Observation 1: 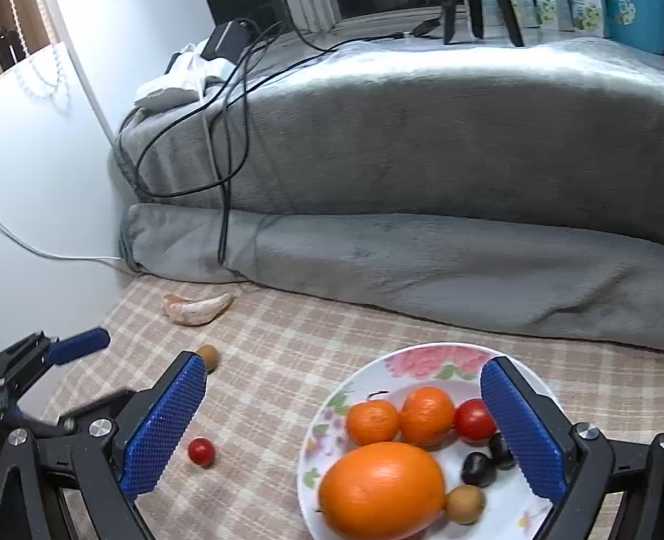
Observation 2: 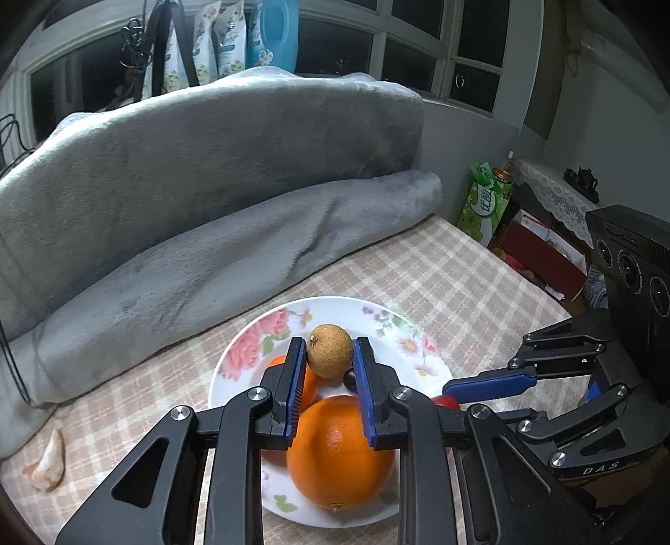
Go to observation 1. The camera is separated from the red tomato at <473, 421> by nineteen centimetres.
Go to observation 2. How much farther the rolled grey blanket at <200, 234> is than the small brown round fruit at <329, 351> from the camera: nine centimetres.
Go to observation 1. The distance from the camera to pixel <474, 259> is twenty-six centimetres.
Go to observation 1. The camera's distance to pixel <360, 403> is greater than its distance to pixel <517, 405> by thirteen centimetres.
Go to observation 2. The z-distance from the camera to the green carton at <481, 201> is sixty centimetres.
